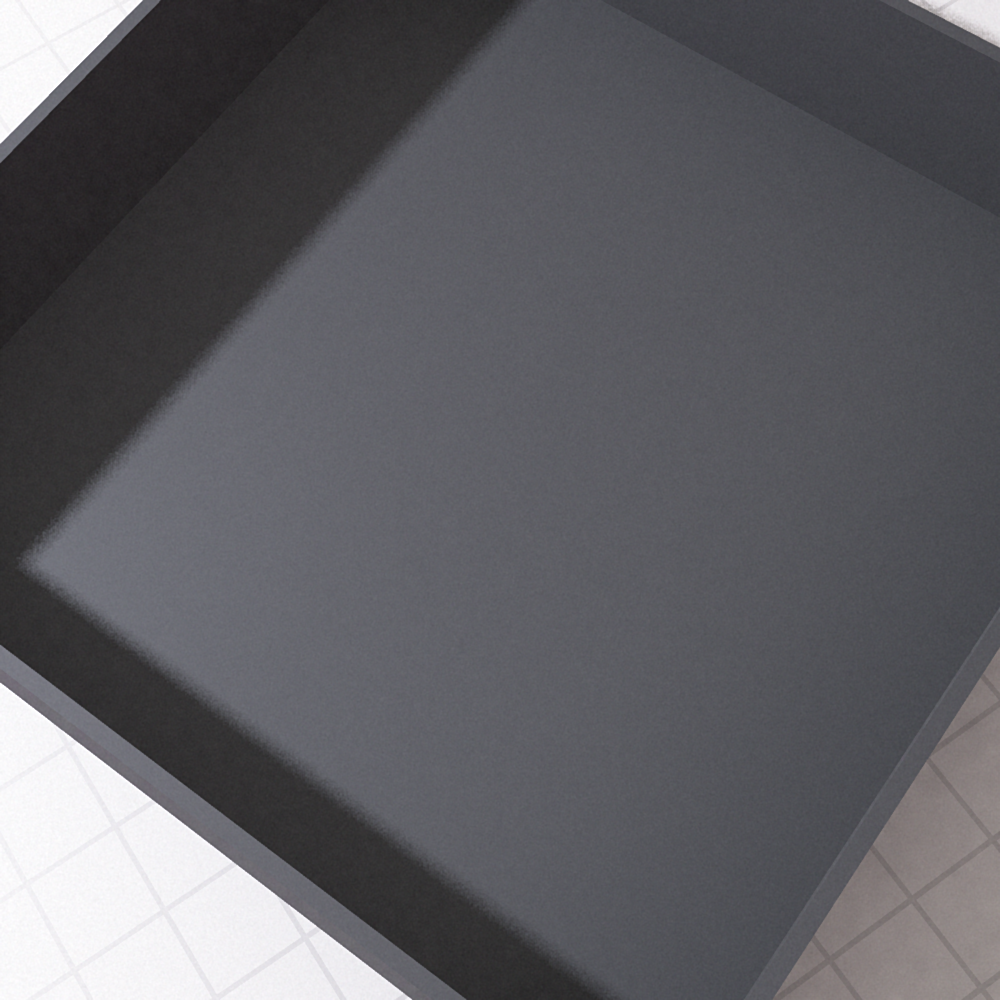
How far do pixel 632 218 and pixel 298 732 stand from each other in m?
0.137

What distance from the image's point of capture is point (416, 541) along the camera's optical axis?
1.128ft

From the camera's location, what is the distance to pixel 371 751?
0.326m

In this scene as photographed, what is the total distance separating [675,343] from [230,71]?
0.121 m

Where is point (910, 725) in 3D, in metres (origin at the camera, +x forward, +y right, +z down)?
(0.324, 0.080, 0.044)

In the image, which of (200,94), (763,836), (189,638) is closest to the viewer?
(763,836)

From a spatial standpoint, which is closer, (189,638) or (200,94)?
(189,638)

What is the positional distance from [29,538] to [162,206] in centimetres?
8.4

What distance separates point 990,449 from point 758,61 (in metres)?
0.104

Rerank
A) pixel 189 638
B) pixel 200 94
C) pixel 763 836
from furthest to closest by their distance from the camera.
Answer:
pixel 200 94 > pixel 189 638 > pixel 763 836

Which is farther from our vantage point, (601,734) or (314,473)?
(314,473)

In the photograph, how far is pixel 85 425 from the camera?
35.8 cm

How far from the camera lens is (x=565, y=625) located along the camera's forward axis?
0.335 metres

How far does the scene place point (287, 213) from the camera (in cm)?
37.7

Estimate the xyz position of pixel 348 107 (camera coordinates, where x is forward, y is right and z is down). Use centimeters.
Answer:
(38.8, -3.5, -9.2)

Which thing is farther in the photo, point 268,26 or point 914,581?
point 268,26

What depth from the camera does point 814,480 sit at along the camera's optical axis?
34.5cm

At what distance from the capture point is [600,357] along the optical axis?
14.13 inches

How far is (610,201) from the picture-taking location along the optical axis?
37.5 cm

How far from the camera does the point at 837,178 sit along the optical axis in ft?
1.229

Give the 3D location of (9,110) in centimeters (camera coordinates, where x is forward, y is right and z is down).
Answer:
(39.6, -11.7, -9.3)

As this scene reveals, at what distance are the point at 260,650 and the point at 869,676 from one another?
0.122 meters
